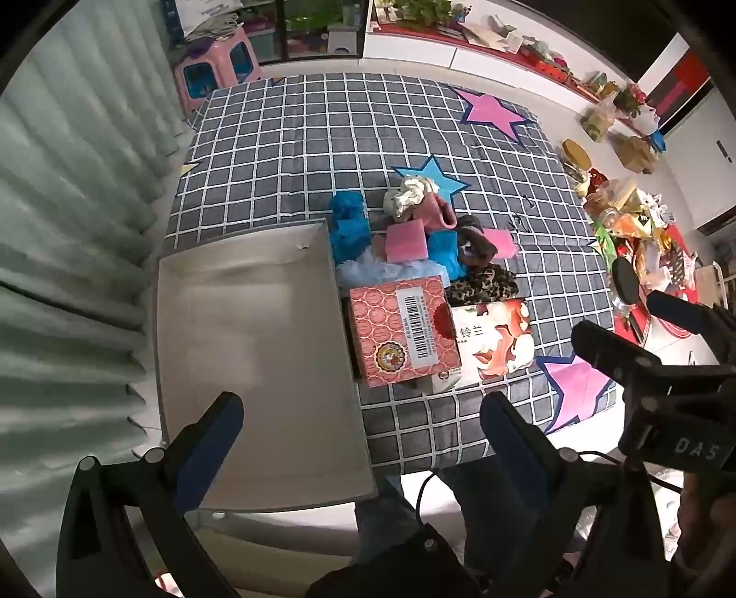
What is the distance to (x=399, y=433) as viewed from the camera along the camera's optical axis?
12.41 inches

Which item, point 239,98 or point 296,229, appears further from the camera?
point 239,98

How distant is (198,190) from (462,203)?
48.0 centimetres

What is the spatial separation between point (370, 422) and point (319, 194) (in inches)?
13.64

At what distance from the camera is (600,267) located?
376 mm

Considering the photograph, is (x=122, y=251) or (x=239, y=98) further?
(x=122, y=251)

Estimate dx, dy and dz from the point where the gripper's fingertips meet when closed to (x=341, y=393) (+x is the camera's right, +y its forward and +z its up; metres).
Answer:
(-0.023, 0.198, -0.061)

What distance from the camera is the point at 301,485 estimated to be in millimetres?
261

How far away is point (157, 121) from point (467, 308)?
1.24m

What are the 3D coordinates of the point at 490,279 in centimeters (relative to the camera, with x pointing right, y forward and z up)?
(15.9, 32.1, 4.2)

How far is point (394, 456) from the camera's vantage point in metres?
0.31

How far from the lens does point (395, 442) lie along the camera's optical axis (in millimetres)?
312

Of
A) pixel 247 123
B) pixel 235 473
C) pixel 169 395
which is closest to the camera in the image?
pixel 169 395

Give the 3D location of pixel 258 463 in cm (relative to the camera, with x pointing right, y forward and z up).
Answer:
(-12.7, 29.8, -18.5)

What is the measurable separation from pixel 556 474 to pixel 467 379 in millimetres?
227

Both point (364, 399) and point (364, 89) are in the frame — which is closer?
point (364, 399)

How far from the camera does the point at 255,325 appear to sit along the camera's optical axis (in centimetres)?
35.7

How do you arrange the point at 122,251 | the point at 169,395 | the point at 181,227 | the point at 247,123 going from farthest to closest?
the point at 122,251
the point at 247,123
the point at 181,227
the point at 169,395

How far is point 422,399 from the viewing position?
0.33m

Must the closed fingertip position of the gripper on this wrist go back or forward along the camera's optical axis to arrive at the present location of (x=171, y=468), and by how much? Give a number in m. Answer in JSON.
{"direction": "back", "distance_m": 0.071}

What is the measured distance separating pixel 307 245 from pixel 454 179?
28.9 centimetres

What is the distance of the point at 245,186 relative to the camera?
435mm

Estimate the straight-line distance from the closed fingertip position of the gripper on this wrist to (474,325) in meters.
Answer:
0.20

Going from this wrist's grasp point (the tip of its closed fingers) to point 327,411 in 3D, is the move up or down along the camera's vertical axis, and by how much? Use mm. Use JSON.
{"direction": "down", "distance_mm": 82}

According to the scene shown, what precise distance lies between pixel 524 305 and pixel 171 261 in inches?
17.05

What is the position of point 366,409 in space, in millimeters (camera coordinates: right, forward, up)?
(7, 327, -115)

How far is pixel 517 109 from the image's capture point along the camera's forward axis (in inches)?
19.89
